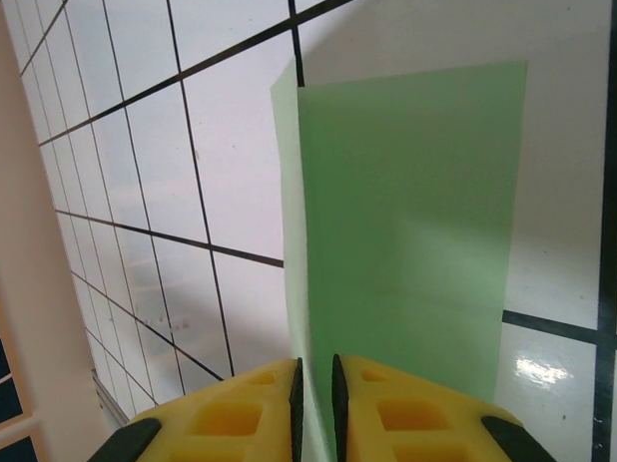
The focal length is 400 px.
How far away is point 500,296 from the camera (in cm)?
11.2

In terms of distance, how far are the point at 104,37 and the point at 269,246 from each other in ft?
0.744

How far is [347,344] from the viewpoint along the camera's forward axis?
0.166 meters

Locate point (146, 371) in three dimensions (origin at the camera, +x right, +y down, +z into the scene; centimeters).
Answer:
(-17.9, 15.5, 43.2)

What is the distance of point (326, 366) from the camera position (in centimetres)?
17.8

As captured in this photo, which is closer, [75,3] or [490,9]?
[490,9]

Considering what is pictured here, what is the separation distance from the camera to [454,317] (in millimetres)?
125

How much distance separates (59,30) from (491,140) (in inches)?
16.92

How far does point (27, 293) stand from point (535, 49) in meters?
0.762

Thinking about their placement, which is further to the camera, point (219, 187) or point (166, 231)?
point (166, 231)

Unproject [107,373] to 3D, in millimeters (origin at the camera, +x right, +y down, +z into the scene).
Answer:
(-315, 224, 614)

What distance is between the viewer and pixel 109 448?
0.188 feet

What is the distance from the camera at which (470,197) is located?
4.40 inches

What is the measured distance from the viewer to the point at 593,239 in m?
0.092

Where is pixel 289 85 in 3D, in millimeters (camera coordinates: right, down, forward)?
(-8, -58, 157)

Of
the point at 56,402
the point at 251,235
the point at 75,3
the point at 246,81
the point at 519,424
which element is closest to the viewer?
the point at 519,424

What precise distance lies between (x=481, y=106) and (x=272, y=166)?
0.096m

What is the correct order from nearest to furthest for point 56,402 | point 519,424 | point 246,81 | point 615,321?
1. point 519,424
2. point 615,321
3. point 246,81
4. point 56,402

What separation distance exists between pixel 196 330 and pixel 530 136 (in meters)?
0.259

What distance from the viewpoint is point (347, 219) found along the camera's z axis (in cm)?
14.9

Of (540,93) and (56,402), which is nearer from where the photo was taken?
(540,93)

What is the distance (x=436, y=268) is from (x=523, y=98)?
0.055 m

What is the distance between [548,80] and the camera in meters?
0.091
